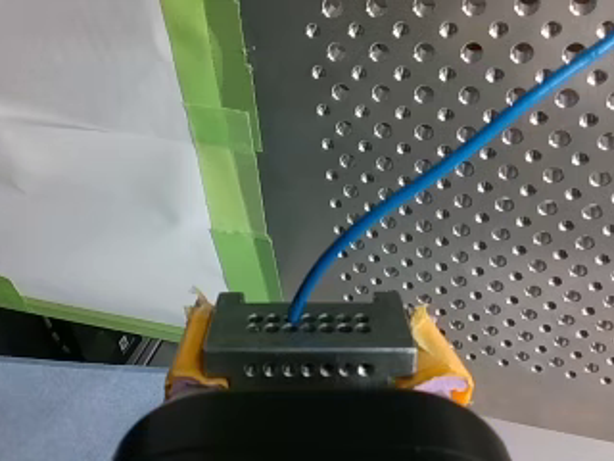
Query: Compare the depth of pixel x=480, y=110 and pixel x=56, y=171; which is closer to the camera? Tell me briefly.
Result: pixel x=480, y=110
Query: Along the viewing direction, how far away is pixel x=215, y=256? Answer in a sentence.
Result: It's about 0.40 metres away.
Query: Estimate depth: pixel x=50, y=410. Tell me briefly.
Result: About 0.53 metres from the camera.
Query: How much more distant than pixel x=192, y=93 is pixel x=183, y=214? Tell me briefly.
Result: About 0.07 metres further away.
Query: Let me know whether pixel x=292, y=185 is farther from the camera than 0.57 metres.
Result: No
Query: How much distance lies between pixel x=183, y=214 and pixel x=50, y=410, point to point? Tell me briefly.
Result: Straight line: 0.27 metres.
